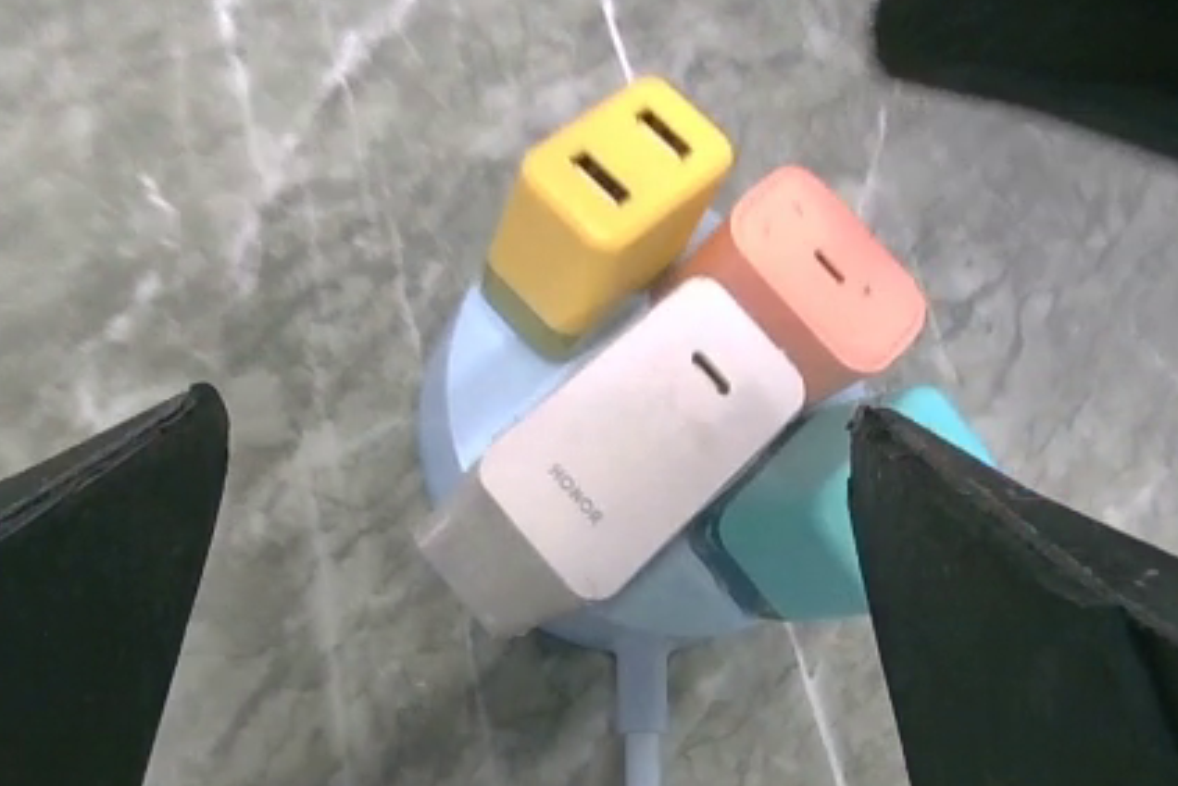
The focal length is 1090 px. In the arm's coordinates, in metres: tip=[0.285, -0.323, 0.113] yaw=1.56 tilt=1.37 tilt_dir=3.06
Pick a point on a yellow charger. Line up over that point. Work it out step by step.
Yellow charger: pixel (609, 204)
Going straight down, the gripper lands at: (502, 458)
Error right in the picture: about 0.018 m
Error up in the picture: about 0.052 m
Picture right, in the arm's axes = (cos(yaw), sin(yaw)) = (cos(1.56), sin(1.56)) = (0.011, 1.000)
Picture up, in the arm's axes = (-sin(yaw), cos(yaw)) = (-1.000, 0.011)
Move = error right * picture right + error up * picture up = 0.018 * (0.011, 1.000) + 0.052 * (-1.000, 0.011) = (-0.052, 0.019) m
Target = tip + move = (0.285, -0.323) + (-0.052, 0.019) = (0.233, -0.304) m
Distance to move = sqrt((-0.052)^2 + 0.019^2) = 0.055 m
Lined up before moving (within 0.02 m)? 0.055 >= 0.02, so no
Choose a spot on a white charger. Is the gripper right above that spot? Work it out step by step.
White charger: pixel (595, 481)
Going straight down, the gripper lands at: (502, 458)
Error right in the picture: about 0.014 m
Error up in the picture: about -0.002 m
Picture right, in the arm's axes = (cos(yaw), sin(yaw)) = (cos(1.56), sin(1.56)) = (0.011, 1.000)
Picture up, in the arm's axes = (-sin(yaw), cos(yaw)) = (-1.000, 0.011)
Move = error right * picture right + error up * picture up = 0.014 * (0.011, 1.000) + (-0.002) * (-1.000, 0.011) = (0.002, 0.014) m
Target = tip + move = (0.285, -0.323) + (0.002, 0.014) = (0.287, -0.309) m
Distance to move = sqrt(0.002^2 + 0.014^2) = 0.014 m
Lined up (within 0.02 m)? 0.014 < 0.02, so yes
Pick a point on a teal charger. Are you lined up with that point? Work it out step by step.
Teal charger: pixel (782, 551)
Going straight down, the gripper lands at: (502, 458)
Error right in the picture: about 0.060 m
Error up in the picture: about -0.002 m
Picture right, in the arm's axes = (cos(yaw), sin(yaw)) = (cos(1.56), sin(1.56)) = (0.011, 1.000)
Picture up, in the arm's axes = (-sin(yaw), cos(yaw)) = (-1.000, 0.011)
Move = error right * picture right + error up * picture up = 0.060 * (0.011, 1.000) + (-0.002) * (-1.000, 0.011) = (0.003, 0.060) m
Target = tip + move = (0.285, -0.323) + (0.003, 0.060) = (0.288, -0.263) m
Distance to move = sqrt(0.003^2 + 0.060^2) = 0.060 m
Lined up (within 0.02 m)? 0.060 >= 0.02, so no
